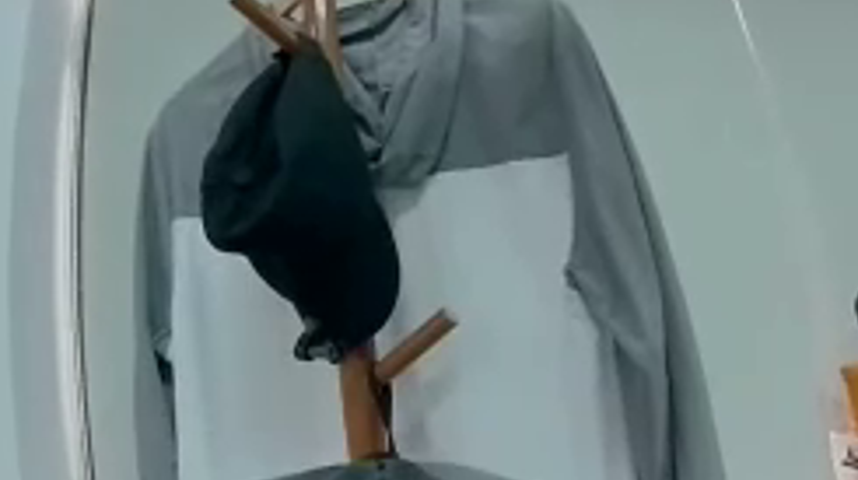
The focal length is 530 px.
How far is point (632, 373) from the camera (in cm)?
32.0
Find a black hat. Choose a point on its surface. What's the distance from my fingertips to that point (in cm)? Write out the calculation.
Where the fingertips would meet: pixel (420, 446), depth: about 11.0 cm
Black hat: pixel (288, 197), depth: about 34.0 cm
Ahead = object depth - fingertip depth = 34.0 - 11.0 = 23.0 cm
Right of the fingertips: about -7.0 cm
Down from the fingertips: about -5.7 cm
Straight-line distance = sqrt(ahead^2 + right^2 + down^2) = sqrt(23.0^2 + (-7.0)^2 + (-5.7)^2) = 24.7 cm
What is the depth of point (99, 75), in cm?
96.6
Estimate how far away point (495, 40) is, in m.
0.449
